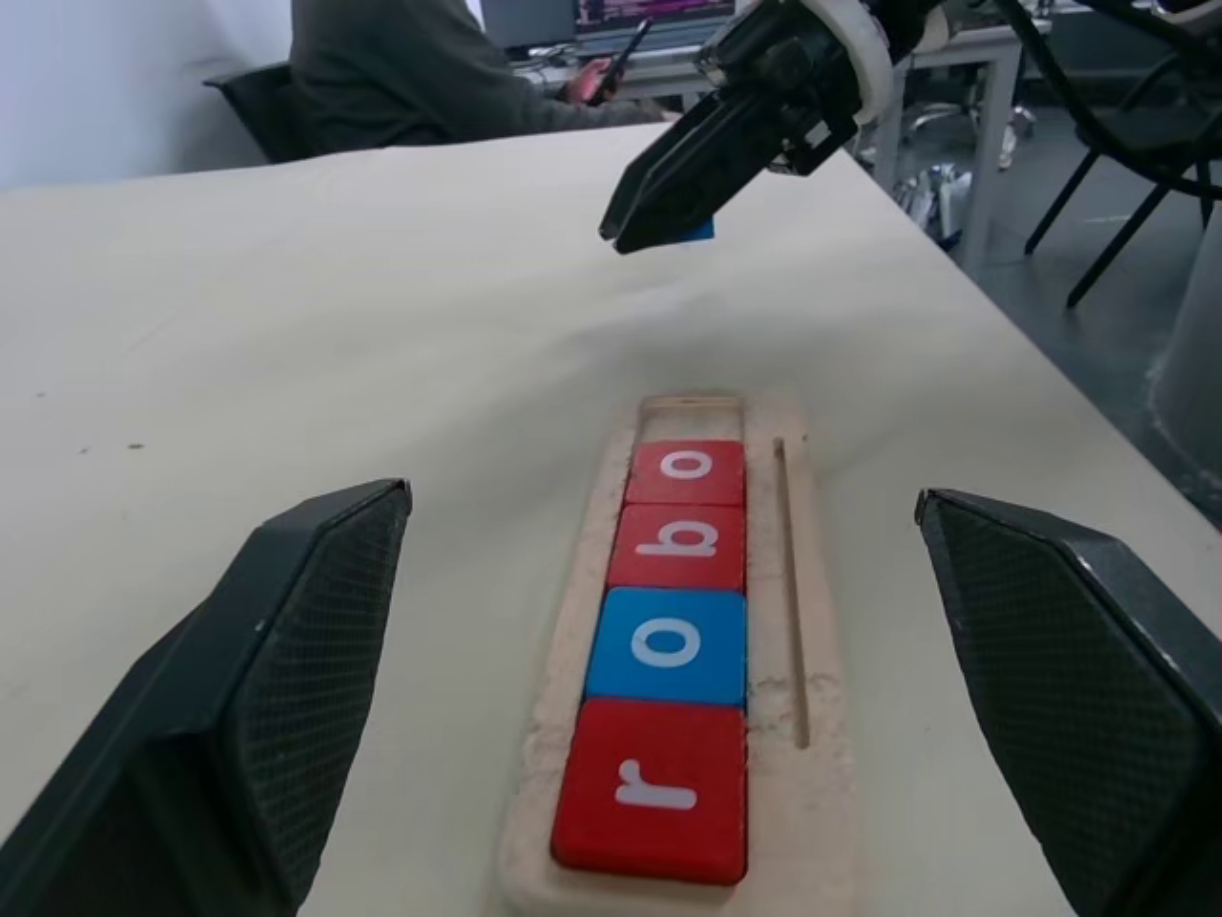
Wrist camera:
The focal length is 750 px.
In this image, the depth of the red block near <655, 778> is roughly 4.8 inches.
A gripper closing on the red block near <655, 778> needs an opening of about 1.2 inches.
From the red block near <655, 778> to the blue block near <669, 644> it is 1.1 inches.
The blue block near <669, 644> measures 1.1 inches across.
